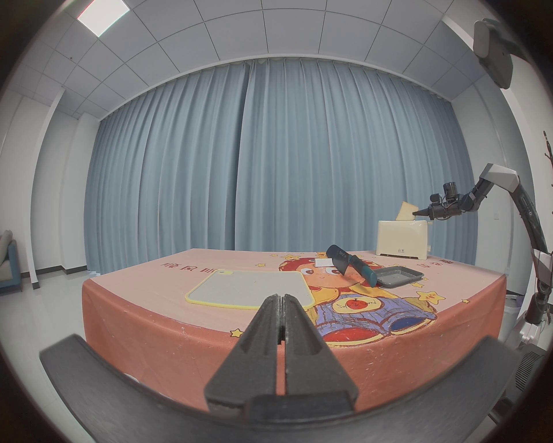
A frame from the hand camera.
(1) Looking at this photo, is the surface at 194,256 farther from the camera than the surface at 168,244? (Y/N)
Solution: N.
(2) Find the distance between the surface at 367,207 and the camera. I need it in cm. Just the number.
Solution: 115.5
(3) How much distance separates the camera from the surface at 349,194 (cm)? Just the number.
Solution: 115.8
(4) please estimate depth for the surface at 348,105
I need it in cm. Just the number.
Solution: 112.9
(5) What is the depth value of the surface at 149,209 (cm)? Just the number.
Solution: 125.9
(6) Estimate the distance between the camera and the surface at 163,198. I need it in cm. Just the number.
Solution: 124.5
